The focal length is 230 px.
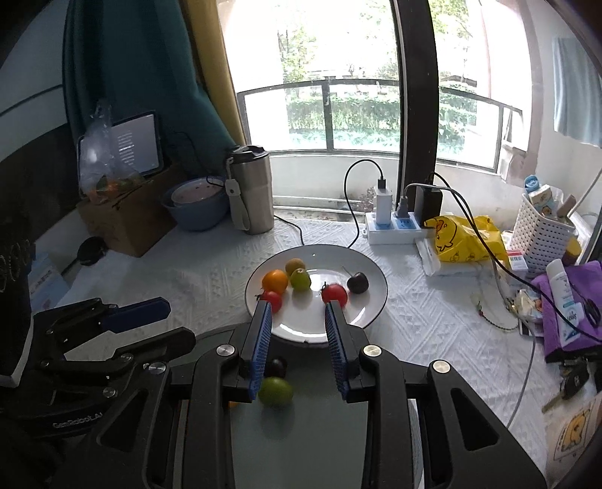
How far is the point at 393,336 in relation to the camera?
9.52 inches

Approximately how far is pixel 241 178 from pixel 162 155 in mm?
274

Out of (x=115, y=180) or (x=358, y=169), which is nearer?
(x=115, y=180)

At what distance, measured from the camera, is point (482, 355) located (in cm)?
18.5

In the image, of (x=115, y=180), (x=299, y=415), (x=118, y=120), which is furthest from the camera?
(x=118, y=120)

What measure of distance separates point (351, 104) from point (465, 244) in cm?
171.5

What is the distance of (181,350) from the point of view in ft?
0.403

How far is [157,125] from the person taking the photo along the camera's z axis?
45.4cm

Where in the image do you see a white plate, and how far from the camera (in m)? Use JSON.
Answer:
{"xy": [369, 308], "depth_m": 0.266}

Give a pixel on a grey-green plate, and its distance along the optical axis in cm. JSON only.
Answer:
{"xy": [309, 432], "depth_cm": 16.3}

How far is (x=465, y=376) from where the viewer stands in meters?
0.173

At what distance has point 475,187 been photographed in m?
1.410

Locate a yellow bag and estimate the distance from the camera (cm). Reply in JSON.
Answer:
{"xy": [462, 239], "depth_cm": 27.1}

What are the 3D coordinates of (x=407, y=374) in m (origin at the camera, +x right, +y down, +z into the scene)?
(0.040, 0.046, 0.068)

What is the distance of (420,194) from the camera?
13.90 inches

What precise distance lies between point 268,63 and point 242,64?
0.811 ft

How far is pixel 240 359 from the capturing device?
2.98 inches

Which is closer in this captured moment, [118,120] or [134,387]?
[134,387]

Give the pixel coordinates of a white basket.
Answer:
(542,229)

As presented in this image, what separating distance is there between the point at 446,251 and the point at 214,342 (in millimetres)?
334

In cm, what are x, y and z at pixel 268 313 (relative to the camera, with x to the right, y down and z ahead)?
(-1.5, 3.3, 11.2)
